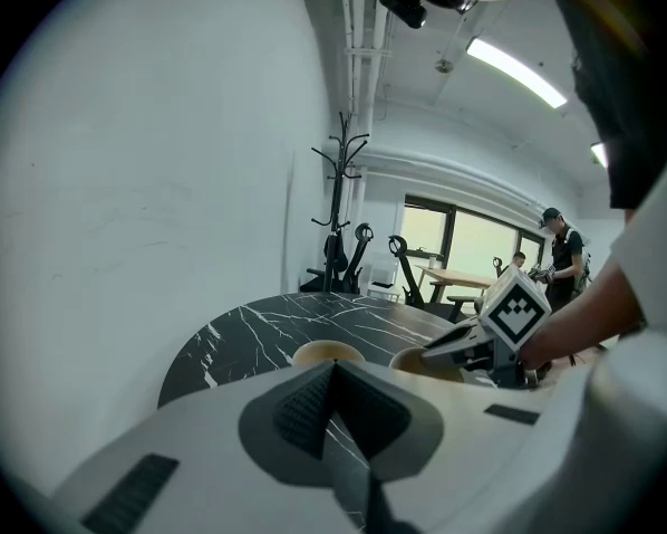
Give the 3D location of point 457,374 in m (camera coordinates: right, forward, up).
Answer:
(0.189, 0.191, -0.160)

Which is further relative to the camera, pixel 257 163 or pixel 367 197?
pixel 367 197

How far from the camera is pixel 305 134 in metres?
1.14

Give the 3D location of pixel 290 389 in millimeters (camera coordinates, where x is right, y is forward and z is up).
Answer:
(-19, 62, -54)

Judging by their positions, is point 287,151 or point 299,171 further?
point 299,171

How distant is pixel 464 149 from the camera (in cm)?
179.6

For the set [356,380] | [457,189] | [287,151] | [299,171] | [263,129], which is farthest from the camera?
[457,189]

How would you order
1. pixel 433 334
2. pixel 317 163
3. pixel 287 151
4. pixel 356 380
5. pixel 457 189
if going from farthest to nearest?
pixel 457 189 > pixel 317 163 > pixel 287 151 > pixel 433 334 > pixel 356 380

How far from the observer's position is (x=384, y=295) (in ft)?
6.78

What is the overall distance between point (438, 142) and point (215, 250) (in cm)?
286.2

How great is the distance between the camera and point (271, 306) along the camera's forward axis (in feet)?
1.68

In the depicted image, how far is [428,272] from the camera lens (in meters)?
1.91

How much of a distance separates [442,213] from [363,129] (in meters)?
1.76

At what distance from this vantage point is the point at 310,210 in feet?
5.39

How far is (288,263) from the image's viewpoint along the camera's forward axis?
1231 mm

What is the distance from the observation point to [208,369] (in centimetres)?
22.0

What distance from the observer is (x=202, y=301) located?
454 mm

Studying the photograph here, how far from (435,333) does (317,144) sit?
1.87 metres

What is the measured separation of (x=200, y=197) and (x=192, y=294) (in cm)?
29.2

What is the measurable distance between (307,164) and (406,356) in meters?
1.54

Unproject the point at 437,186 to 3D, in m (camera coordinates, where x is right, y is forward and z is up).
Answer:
(1.489, 2.064, 1.171)

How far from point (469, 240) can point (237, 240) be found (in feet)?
10.65

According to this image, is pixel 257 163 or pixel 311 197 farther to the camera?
pixel 311 197
